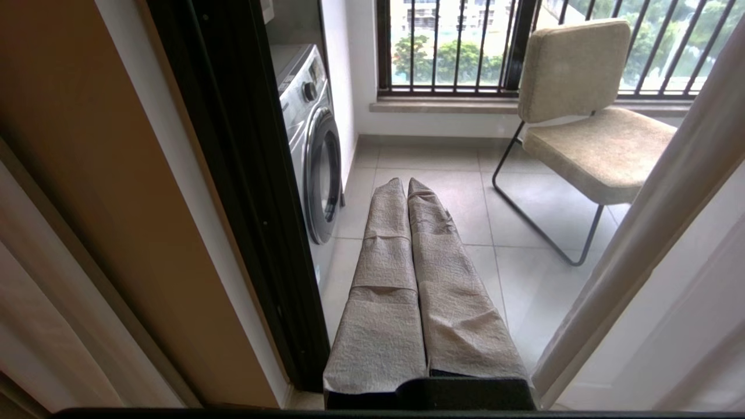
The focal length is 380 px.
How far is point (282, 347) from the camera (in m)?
1.011
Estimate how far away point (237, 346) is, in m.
0.856
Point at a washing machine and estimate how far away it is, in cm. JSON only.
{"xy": [295, 59], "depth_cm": 118.0}
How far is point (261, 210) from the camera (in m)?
0.773
